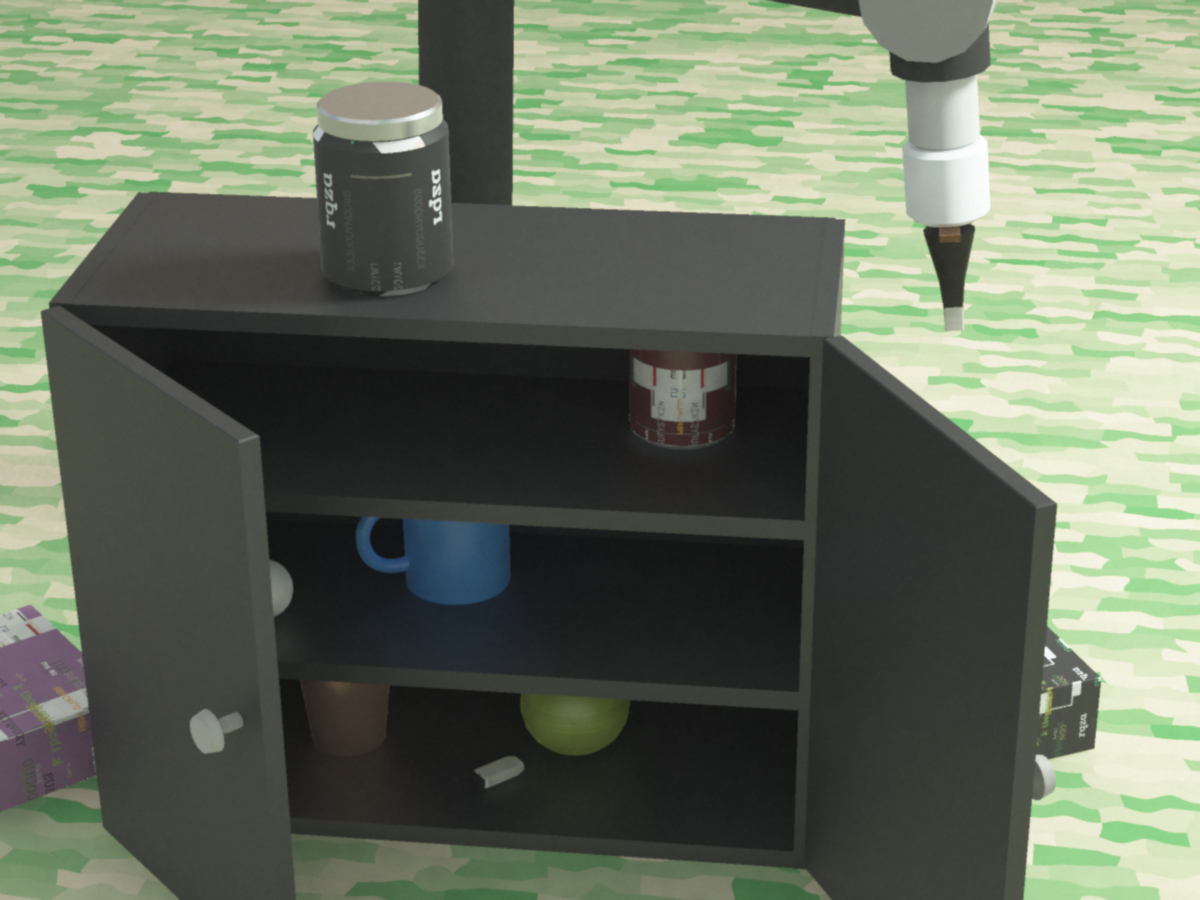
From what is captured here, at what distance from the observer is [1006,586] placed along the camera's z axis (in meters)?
1.391

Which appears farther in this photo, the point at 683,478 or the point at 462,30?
the point at 462,30

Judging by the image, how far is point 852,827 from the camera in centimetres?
164.4

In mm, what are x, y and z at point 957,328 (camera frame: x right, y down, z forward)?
(285, -97, 1964)

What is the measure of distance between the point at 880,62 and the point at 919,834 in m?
1.964

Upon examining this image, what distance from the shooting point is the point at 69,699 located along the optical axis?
182.8cm

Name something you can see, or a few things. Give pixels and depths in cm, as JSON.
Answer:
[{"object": "jar", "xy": [383, 188], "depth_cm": 157.2}]

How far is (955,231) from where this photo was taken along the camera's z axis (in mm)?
1905

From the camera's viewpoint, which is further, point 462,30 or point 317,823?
point 462,30

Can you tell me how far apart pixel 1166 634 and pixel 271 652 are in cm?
84.1

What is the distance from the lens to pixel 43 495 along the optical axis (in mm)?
2247

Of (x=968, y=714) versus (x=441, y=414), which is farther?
(x=441, y=414)

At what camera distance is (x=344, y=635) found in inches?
68.51

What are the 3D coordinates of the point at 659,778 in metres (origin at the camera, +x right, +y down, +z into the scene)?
(0.044, 0.242, 1.811)

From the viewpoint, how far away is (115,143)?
3088 millimetres

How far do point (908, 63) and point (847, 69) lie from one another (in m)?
1.485

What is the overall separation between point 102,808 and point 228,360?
13.43 inches

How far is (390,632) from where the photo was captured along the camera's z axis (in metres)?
1.743
